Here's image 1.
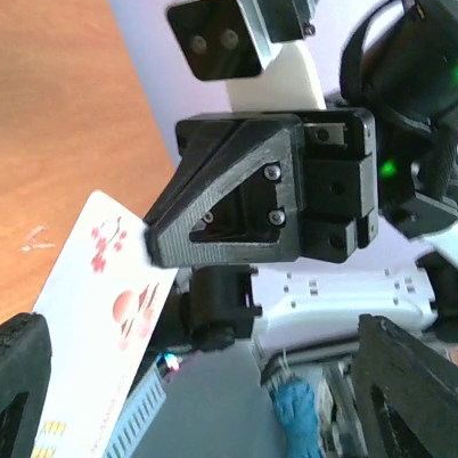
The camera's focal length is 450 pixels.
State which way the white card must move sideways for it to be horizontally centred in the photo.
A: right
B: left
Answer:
A
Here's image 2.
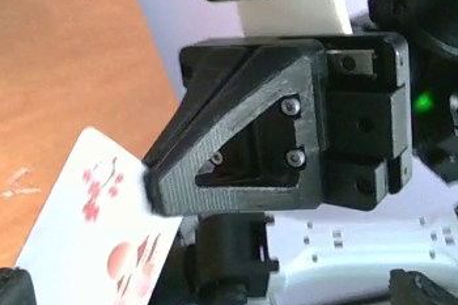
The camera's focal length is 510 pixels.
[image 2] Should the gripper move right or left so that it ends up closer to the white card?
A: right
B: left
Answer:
B
